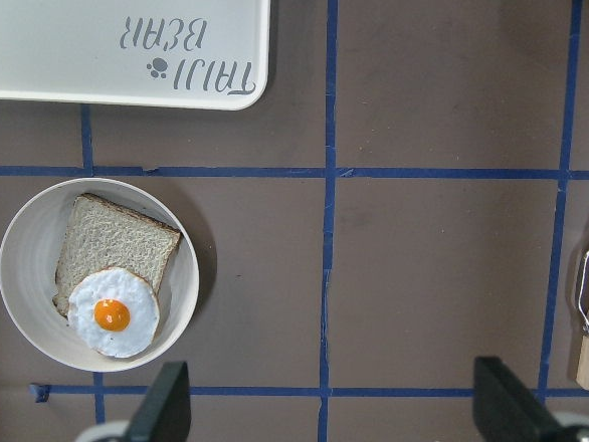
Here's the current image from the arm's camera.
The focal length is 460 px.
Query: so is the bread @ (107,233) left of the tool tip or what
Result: Yes.
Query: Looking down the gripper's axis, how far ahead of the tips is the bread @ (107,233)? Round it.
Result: About 30 cm, forward only.
